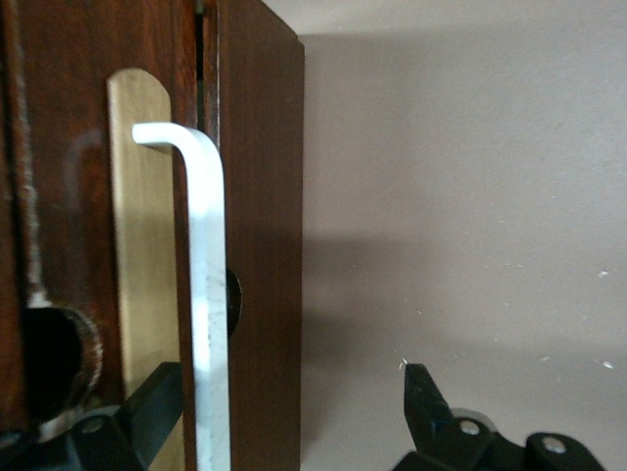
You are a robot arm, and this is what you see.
The separation between the fingertips and the white handle at (203, 164) measures 9.8 centimeters.
